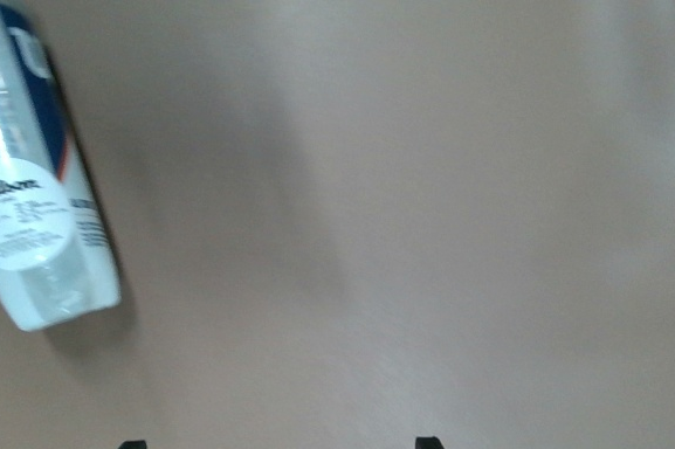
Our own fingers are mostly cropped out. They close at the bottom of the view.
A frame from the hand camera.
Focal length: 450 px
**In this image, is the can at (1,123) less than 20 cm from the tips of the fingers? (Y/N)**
N.

